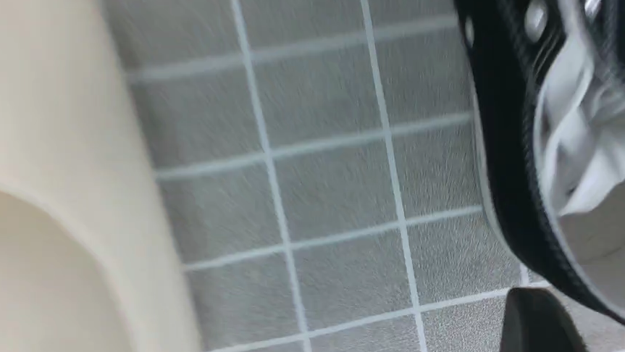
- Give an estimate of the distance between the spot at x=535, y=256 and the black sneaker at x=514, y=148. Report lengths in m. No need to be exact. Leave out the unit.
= 0.04
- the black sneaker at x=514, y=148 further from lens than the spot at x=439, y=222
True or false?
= false
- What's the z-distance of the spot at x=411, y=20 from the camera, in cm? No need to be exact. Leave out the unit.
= 26
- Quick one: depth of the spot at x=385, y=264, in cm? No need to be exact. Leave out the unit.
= 27
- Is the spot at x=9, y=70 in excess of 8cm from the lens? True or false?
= true
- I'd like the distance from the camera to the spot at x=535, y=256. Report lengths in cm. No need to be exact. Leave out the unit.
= 21
